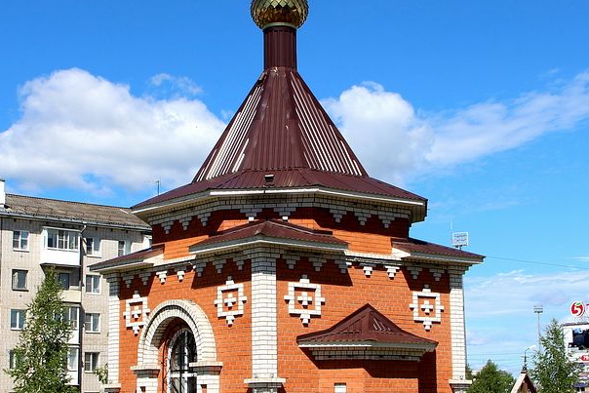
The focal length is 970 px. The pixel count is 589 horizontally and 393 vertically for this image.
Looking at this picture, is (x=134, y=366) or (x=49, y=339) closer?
(x=134, y=366)

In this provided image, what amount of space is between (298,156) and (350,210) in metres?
1.70

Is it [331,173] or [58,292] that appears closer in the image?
[331,173]

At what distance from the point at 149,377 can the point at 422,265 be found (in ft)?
19.9

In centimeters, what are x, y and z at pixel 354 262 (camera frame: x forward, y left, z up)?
(1903, -117, -130)

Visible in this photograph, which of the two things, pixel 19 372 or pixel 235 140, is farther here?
pixel 19 372

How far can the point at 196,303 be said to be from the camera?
61.9ft

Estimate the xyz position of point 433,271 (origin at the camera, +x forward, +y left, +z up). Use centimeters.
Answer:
(2027, -290, -157)

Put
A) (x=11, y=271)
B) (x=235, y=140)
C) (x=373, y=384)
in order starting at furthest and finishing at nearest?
1. (x=11, y=271)
2. (x=235, y=140)
3. (x=373, y=384)

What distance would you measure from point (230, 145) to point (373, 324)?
5.45m

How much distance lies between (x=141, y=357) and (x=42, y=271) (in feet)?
104

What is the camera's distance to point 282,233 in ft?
58.5

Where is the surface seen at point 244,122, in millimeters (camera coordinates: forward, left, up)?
(21541, 1110, 1635)

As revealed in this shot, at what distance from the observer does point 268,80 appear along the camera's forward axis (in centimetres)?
2190

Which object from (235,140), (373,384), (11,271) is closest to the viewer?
(373,384)

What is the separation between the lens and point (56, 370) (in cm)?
3893

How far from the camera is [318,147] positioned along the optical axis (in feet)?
67.9

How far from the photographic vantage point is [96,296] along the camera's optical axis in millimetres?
51794

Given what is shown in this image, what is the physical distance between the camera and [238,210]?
19.1m

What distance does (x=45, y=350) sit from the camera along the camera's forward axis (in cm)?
3920

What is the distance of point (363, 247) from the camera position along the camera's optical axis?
1938cm

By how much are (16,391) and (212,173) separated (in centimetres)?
2195

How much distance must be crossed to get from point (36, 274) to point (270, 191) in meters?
33.7
